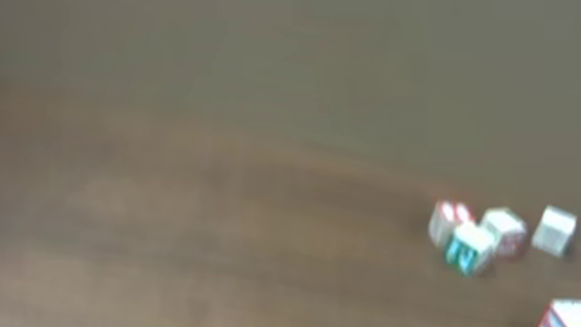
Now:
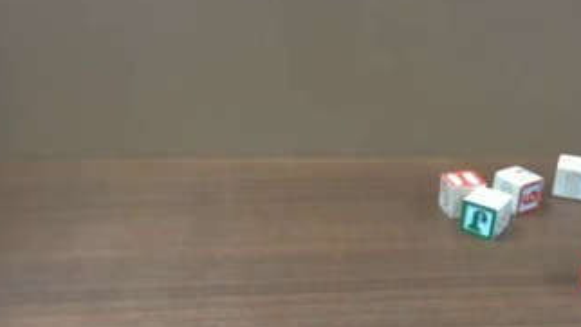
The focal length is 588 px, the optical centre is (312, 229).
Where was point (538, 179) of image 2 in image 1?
[521, 229]
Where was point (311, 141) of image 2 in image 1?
[323, 139]
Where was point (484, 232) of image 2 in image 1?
[463, 267]
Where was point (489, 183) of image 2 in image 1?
[477, 221]
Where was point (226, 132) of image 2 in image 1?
[246, 112]
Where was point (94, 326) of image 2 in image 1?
[99, 276]
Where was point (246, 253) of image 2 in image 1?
[246, 237]
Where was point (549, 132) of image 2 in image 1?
[541, 183]
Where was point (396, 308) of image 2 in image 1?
[372, 320]
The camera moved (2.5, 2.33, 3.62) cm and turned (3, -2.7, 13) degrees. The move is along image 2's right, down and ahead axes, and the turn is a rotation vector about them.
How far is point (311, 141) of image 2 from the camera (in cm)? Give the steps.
Match in image 1: (323, 139)
Lens distortion: small
With the camera's turn undone = (323, 139) rotated by (-3, 2.7, -13) degrees = (333, 167)
Shift in y = 167 - 141 = 26 px
Pixels from centre = 167 - 229 = -62 px
Depth = (focal length · move down - pixels from centre · move ahead) / shift = (588 · 2.33 - (-62) · 3.62) / 26 = (1370.04 - (-224.44)) / 26 = 1594.48 / 26 = 61.3 cm
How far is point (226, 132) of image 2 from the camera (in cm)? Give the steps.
Match in image 1: (246, 112)
Lens distortion: small
With the camera's turn undone = (246, 112) rotated by (-3, 2.7, -13) degrees = (253, 158)
Shift in x = 253 - 226 = 27 px
Pixels from centre = 253 - 312 = -59 px
Depth = (focal length · move right - pixels from centre · move ahead) / shift = (588 · 2.5 - (-59) · 3.62) / 27 = (1470 - (-213.58)) / 27 = 1683.58 / 27 = 62.4 cm
